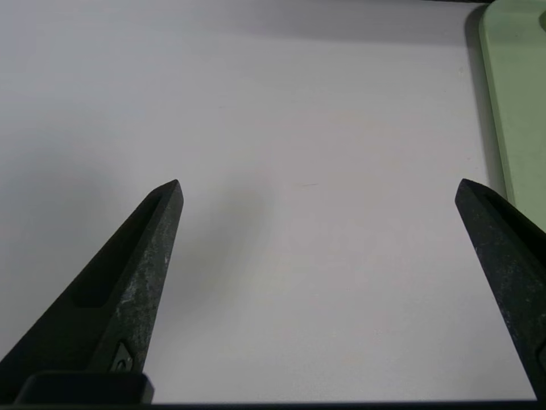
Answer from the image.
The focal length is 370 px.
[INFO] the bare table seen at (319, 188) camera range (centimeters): 27.0
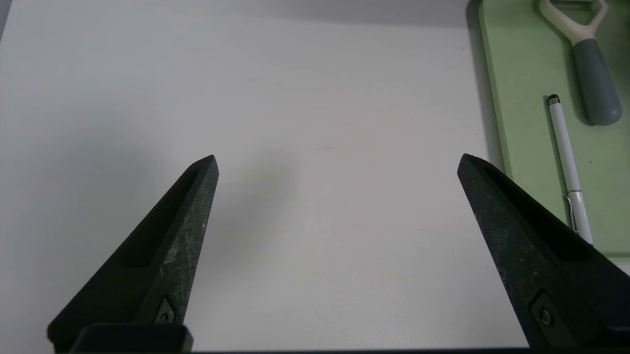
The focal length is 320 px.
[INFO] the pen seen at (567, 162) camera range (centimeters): 28.0
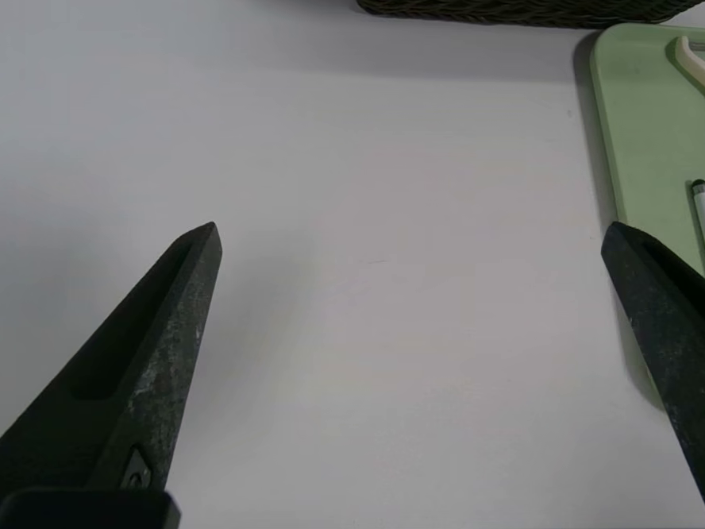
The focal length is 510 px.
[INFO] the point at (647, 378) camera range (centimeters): 28.5
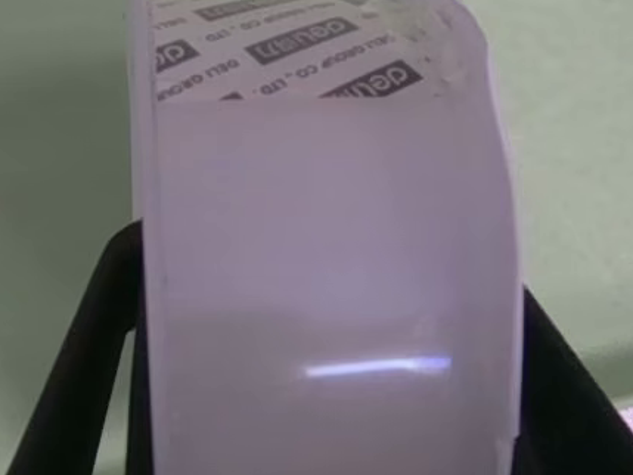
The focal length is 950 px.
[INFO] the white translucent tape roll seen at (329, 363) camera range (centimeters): 8.4
